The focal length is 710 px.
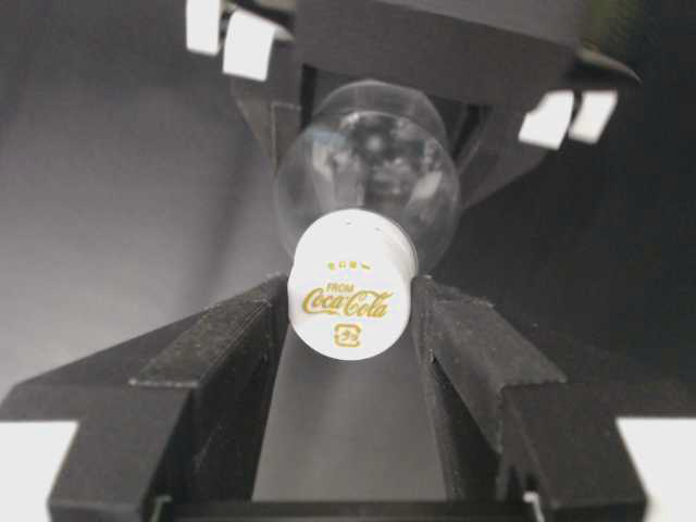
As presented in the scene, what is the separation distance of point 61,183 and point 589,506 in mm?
351

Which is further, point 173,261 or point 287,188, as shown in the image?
point 173,261

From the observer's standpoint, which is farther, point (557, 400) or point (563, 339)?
point (563, 339)

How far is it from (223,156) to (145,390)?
283 mm

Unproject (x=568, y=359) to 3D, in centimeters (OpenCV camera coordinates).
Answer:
(3.1, 1.2, 9.8)

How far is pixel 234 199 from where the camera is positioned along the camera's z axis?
0.366m

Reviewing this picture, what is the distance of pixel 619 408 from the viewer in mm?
82

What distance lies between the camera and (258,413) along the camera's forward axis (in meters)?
0.143

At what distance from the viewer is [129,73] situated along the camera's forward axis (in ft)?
1.140

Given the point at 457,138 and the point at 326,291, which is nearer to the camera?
the point at 326,291

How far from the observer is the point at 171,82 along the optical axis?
1.139 ft

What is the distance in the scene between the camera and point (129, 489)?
7.8 cm

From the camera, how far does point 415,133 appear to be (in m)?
0.221

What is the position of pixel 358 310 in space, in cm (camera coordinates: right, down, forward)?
(0.3, 0.9, 16.0)

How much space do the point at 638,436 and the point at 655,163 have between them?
0.972 feet

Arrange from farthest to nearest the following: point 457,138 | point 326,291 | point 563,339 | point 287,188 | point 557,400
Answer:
1. point 457,138
2. point 287,188
3. point 326,291
4. point 563,339
5. point 557,400

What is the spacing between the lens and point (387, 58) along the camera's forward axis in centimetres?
15.0

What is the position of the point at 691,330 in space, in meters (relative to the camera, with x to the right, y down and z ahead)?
(0.182, 0.031, 0.370)

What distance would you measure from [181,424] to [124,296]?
1.062 feet

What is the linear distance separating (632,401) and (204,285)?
0.322 m

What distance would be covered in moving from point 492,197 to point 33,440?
0.985 feet

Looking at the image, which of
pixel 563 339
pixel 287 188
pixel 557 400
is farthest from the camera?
pixel 287 188

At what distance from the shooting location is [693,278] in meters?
0.360
